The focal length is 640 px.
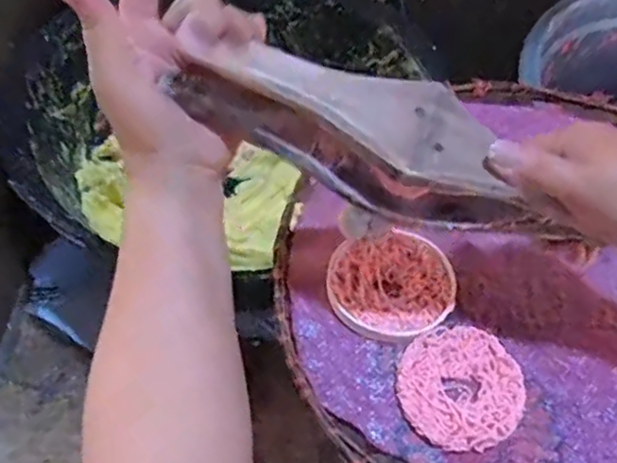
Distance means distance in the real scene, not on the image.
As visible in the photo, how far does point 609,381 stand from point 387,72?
0.425 m

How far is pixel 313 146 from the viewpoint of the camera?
1.155 feet

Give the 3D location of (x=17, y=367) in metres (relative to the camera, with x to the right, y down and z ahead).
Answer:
(-0.274, 0.128, 0.620)

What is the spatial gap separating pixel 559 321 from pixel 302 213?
0.198 metres

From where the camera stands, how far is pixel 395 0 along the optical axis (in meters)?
0.697

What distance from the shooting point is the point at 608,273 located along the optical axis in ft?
1.484

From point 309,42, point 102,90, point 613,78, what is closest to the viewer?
point 102,90

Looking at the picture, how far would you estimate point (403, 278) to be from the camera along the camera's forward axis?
439mm

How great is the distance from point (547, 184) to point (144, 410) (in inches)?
8.98

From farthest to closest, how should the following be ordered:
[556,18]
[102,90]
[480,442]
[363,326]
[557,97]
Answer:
[556,18] → [557,97] → [363,326] → [480,442] → [102,90]

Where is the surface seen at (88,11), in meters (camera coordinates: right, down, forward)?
(-0.108, -0.108, 0.324)

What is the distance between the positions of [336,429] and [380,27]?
48.6 cm

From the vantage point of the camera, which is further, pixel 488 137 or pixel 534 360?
pixel 534 360

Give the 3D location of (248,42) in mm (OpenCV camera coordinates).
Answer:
(-30, -94, 325)

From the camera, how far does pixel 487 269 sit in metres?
0.453

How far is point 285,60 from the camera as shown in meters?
0.327

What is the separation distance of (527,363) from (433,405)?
7.4 centimetres

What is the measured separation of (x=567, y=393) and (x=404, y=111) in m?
0.213

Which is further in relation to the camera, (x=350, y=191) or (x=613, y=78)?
(x=613, y=78)

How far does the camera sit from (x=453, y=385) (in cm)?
39.3

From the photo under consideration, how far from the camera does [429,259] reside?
445 mm

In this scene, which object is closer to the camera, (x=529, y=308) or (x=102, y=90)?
(x=102, y=90)

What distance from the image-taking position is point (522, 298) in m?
0.445
